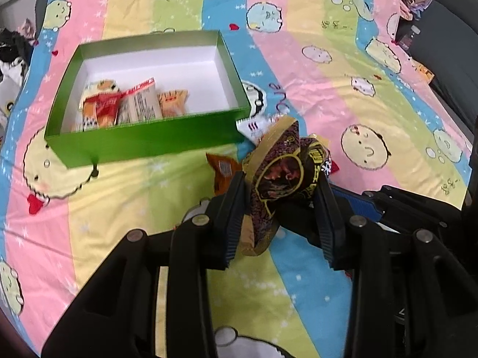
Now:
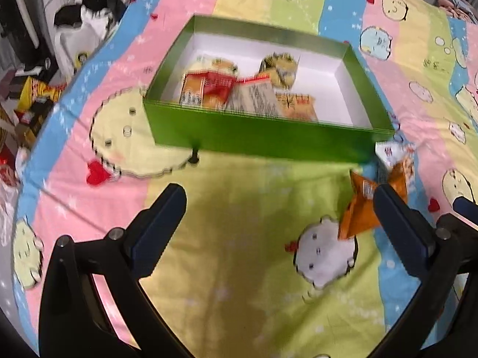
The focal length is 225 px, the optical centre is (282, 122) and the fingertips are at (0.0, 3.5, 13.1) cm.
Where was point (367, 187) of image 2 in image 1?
[225, 166]
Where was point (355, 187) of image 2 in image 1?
[215, 168]
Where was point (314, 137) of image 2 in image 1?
[185, 129]
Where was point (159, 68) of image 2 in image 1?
[52, 106]
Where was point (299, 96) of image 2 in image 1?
[168, 94]
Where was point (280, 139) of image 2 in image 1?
[156, 139]
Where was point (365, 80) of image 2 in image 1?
[229, 62]
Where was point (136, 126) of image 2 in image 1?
[51, 157]
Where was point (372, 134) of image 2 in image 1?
[233, 113]
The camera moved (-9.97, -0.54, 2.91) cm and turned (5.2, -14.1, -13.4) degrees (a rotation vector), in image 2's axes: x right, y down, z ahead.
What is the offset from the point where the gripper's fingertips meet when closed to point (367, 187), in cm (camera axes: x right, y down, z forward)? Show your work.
Same point in image 1: (225, 166)
Lens distortion: too large to triangulate
Depth ≈ 20.3 cm
Right of the camera ≈ 8.4 cm
Down from the camera ≈ 6.5 cm
From the fingertips = (right, down, depth) − fingertips = (8.4, 6.5, 20.3) − (0.0, 3.5, 13.1) = (8.4, 3.0, 7.2) cm
If I closed now, would that point be between the fingertips? no
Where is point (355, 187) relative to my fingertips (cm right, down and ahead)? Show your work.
Same point in image 1: (215, 168)
Lens distortion: too large to triangulate
Depth ≈ 20.8 cm
Right of the camera ≈ 7.2 cm
Down from the camera ≈ 6.5 cm
From the fingertips = (right, down, depth) − fingertips = (7.2, 6.5, 20.8) − (0.0, 3.5, 13.1) = (7.2, 3.0, 7.7) cm
If I closed now, would that point be between the fingertips? no
